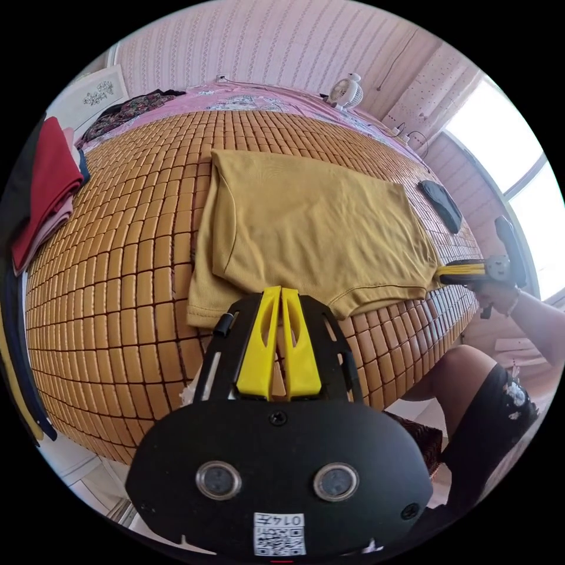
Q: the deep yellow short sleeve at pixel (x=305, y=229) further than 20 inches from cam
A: Nope
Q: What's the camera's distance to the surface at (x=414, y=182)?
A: 22.7 inches
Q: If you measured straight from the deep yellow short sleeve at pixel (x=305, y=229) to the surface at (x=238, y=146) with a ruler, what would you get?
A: 12.6 inches
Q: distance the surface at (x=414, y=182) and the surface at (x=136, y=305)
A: 43.6 inches
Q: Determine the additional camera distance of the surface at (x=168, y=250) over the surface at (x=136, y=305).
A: 1.2 inches
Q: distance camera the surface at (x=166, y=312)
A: 7.3 inches
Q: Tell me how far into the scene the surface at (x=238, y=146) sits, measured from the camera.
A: 13.2 inches
